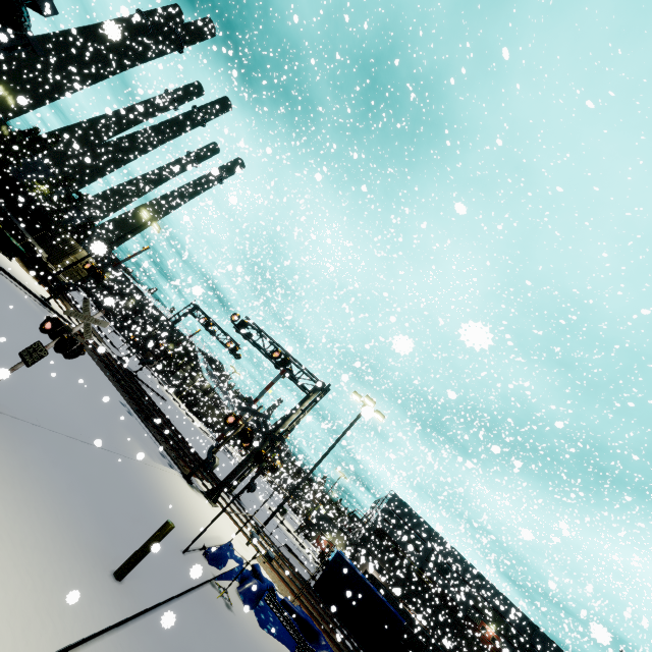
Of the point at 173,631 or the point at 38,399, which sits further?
the point at 38,399

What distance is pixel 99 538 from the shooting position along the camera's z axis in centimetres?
654

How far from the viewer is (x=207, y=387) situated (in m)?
71.2

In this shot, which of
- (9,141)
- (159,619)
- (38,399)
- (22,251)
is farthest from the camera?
(9,141)

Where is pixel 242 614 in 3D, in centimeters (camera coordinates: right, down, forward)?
(-254, 884, 998)

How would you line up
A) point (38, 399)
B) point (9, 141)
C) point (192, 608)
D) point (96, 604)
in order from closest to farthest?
1. point (96, 604)
2. point (192, 608)
3. point (38, 399)
4. point (9, 141)

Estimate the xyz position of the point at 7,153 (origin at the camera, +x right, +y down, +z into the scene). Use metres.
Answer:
(-75.13, -40.75, 76.94)

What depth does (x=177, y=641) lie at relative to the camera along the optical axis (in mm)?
6402

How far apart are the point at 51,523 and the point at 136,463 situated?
6818 mm

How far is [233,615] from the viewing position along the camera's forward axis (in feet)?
30.8

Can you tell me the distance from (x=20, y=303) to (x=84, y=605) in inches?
726

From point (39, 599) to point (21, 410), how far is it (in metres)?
6.11

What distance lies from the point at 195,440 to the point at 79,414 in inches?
961

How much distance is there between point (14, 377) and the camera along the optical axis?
9742 millimetres

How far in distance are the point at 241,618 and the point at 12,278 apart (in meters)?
22.2

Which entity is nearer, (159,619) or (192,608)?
(159,619)

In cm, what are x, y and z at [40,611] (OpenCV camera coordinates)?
(-372, 372, 424)

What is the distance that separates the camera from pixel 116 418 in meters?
15.6

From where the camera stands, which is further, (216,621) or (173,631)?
(216,621)

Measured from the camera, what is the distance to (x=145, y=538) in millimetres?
8141

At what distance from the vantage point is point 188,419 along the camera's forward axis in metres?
47.4

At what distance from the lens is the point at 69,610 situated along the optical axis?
4633mm

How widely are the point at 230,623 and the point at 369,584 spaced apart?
879cm
